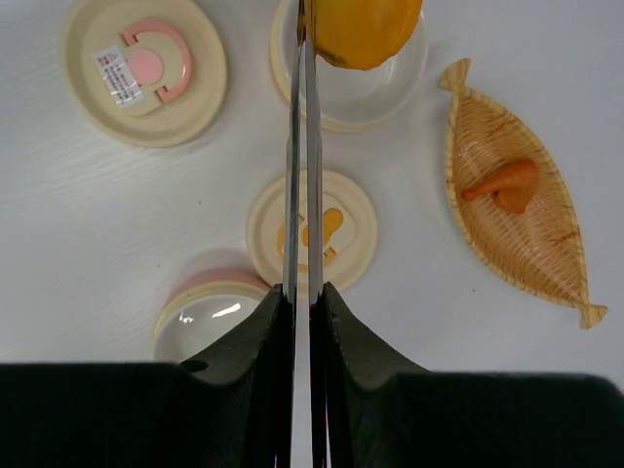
Going straight from the orange-marked lid at (334, 219) to the surface at (156, 273) covers 160 mm.
The range from the camera to the surface at (327, 124) is 282 mm.
Straight-line distance, the surface at (260, 375) to the woven leaf-shaped dish at (546, 253): 403 mm.
